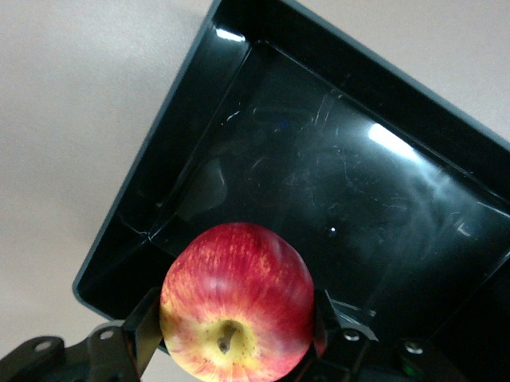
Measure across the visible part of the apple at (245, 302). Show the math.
Physical span: about 6.8 cm
Endpoints: (159, 302), (314, 302)
Span in pixels = 314 - 159 = 155 px
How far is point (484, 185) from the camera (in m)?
0.267
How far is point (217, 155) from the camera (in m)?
0.288
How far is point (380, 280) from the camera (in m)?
0.302
